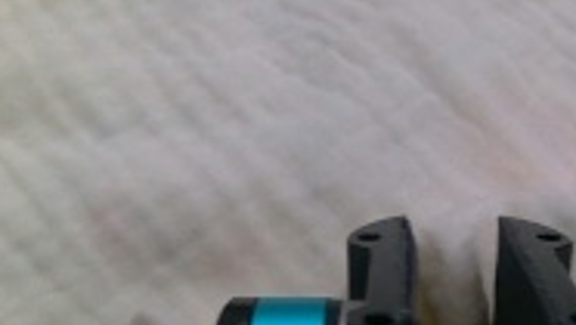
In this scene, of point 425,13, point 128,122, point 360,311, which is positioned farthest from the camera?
point 425,13

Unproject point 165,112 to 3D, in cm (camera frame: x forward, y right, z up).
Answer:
(15.1, -2.5, 1.0)

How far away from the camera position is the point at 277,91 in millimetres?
155

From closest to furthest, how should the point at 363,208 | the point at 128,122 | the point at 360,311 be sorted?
1. the point at 360,311
2. the point at 363,208
3. the point at 128,122

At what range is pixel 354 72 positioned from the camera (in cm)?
15.8

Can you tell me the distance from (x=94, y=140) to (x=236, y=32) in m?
0.041

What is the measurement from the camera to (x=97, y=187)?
14.0cm

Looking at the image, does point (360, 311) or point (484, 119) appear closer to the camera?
point (360, 311)

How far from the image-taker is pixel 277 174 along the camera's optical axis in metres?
0.143

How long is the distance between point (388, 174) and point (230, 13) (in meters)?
0.056

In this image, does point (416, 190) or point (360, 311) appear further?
point (416, 190)

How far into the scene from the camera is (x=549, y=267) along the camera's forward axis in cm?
8.6

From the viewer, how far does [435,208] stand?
0.127 m

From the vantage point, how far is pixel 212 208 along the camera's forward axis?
139mm

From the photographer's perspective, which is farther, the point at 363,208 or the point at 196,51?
the point at 196,51

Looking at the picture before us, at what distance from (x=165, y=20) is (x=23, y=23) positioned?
0.030m

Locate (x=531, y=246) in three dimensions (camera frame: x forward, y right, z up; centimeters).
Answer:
(9.3, 3.5, -1.2)

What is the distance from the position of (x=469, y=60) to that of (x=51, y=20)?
3.76 inches

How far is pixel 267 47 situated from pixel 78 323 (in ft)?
0.242

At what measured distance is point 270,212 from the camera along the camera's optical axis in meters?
0.138

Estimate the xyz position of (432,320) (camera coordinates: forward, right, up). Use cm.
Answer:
(10.7, 2.4, -2.6)

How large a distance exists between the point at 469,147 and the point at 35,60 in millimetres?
95

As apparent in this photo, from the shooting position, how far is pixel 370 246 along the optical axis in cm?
9.2
